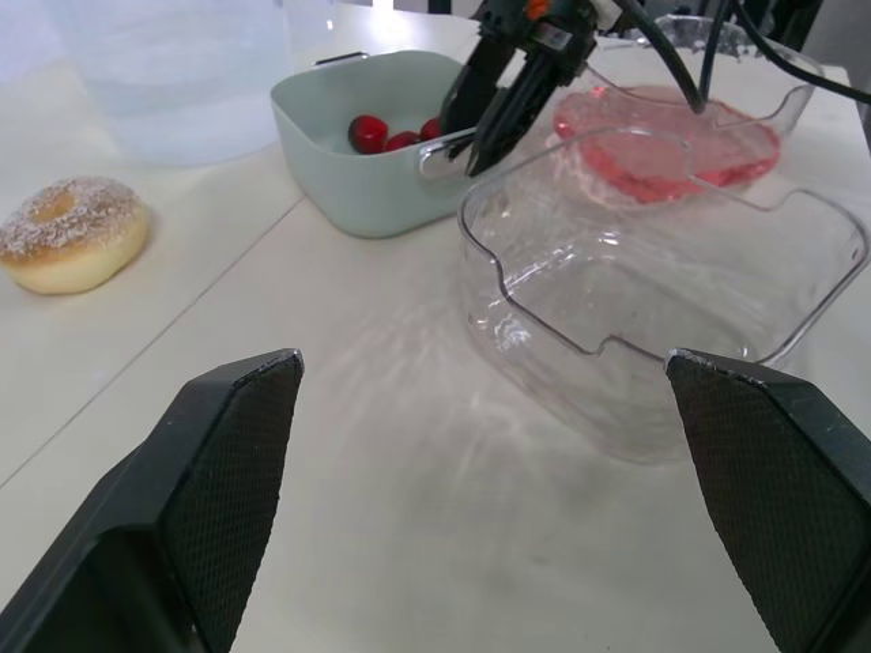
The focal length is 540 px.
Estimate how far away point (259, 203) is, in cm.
38.8
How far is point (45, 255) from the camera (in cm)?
30.6
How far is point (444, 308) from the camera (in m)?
0.303
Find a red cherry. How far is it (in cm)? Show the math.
Pixel: (368, 132)
Endpoints: (349, 135), (387, 135)
Apparent span = 387 - 349 = 38 px
Physical span ~ 3.0 cm
Depth = focal length * physical span / apparent span = 540 * 3.0 / 38 = 42.6 cm
